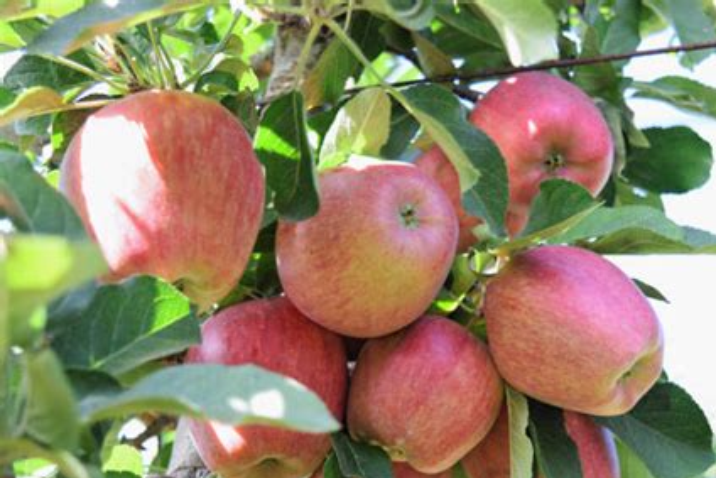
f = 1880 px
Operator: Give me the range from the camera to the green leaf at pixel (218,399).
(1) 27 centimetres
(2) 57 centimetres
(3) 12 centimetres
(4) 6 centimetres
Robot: (2) 57 centimetres
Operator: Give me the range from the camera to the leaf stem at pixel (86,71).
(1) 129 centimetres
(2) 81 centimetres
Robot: (2) 81 centimetres
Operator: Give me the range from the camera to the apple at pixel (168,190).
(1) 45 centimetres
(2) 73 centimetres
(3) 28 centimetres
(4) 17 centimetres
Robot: (2) 73 centimetres
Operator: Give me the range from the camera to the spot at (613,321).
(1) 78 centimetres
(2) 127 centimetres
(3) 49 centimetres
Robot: (1) 78 centimetres
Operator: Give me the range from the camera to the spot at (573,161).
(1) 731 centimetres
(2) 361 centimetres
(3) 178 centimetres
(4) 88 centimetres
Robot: (4) 88 centimetres
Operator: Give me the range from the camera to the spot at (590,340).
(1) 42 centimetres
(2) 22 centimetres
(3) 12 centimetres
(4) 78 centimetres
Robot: (4) 78 centimetres
